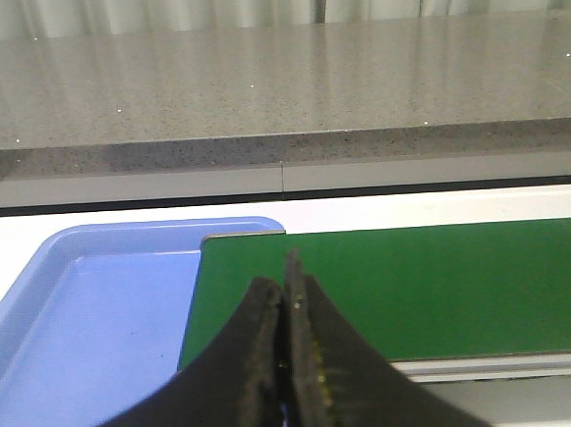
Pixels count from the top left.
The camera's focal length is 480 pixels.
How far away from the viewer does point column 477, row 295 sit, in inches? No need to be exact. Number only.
14
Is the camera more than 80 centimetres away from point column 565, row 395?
no
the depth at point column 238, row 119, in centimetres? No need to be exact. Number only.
62
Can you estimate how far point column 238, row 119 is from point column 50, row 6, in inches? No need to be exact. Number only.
29
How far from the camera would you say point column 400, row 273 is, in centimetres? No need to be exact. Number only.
39
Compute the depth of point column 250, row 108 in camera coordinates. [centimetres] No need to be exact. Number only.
65
